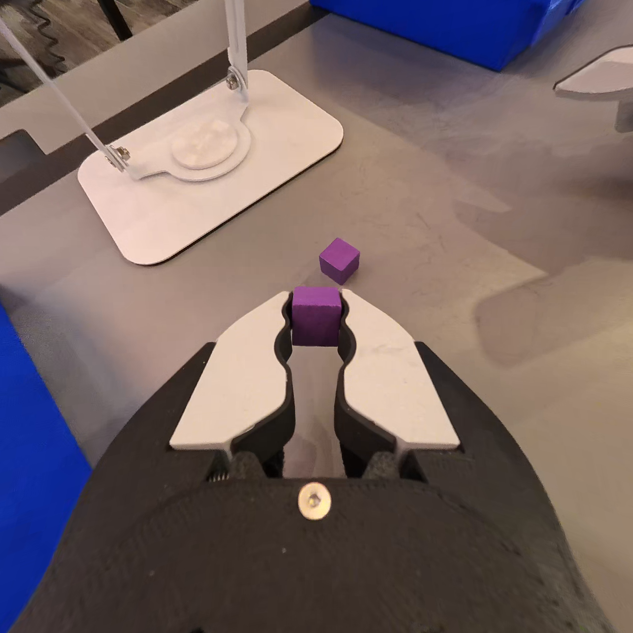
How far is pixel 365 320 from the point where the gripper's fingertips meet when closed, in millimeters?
45

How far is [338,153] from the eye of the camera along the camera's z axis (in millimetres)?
243

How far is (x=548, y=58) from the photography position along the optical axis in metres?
0.264

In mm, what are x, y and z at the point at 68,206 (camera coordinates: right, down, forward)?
(-231, -102, 248)

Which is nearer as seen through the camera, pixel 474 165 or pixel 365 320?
pixel 365 320

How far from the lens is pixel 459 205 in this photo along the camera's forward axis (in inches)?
8.22

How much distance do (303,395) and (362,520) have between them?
0.122 meters

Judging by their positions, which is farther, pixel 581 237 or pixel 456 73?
pixel 456 73

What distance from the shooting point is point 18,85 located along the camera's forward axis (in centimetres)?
172.7

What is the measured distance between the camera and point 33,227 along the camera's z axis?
0.794 feet

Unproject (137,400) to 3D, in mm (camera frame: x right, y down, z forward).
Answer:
(-118, 56, 175)

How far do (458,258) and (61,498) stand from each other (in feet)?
0.889

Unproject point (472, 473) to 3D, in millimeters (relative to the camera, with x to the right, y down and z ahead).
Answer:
(33, 34, 57)

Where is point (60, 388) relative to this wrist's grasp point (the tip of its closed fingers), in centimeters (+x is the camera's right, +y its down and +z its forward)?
(-17.6, 6.0, 4.0)

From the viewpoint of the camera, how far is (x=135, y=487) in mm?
54

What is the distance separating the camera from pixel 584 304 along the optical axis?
17.1 cm

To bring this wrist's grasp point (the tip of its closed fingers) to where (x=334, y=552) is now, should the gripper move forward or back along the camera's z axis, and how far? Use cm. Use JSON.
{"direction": "back", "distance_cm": 10.0}

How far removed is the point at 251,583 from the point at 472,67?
0.409 m

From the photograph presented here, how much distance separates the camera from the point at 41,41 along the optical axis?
7.032ft

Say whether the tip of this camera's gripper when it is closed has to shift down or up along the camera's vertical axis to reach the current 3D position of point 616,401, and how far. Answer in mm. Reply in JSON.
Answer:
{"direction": "down", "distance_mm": 58}

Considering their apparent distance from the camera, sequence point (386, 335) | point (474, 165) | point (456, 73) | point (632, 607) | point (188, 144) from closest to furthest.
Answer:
point (386, 335) < point (632, 607) < point (474, 165) < point (188, 144) < point (456, 73)

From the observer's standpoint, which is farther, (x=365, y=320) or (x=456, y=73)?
(x=456, y=73)

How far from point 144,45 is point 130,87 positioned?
0.295 ft

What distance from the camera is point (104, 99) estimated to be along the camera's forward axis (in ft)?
1.014

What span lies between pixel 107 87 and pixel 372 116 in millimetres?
320

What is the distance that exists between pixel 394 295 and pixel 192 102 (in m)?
0.301

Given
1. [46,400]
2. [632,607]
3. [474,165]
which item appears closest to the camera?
[632,607]
